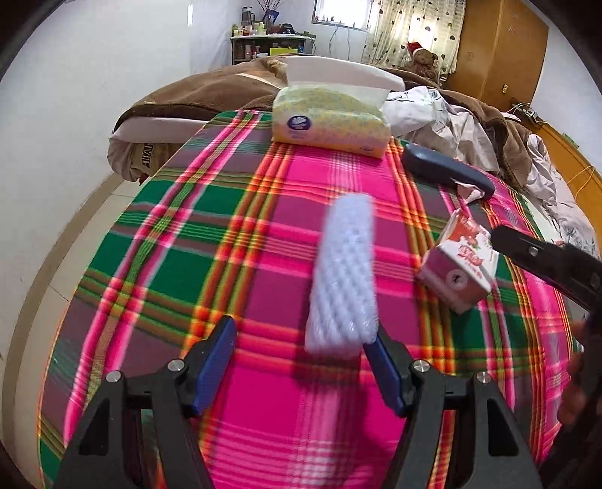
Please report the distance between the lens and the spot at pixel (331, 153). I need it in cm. 24 centimeters, roughly.
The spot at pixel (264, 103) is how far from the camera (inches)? Approximately 14 inches.
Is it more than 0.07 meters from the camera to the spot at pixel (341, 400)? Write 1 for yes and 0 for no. 1
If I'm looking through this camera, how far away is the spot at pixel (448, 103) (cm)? About 50 centimeters from the camera.
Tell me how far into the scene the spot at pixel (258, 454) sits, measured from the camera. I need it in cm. Roughly 8 centimeters.
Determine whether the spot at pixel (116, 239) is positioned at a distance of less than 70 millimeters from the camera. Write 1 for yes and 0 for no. 0
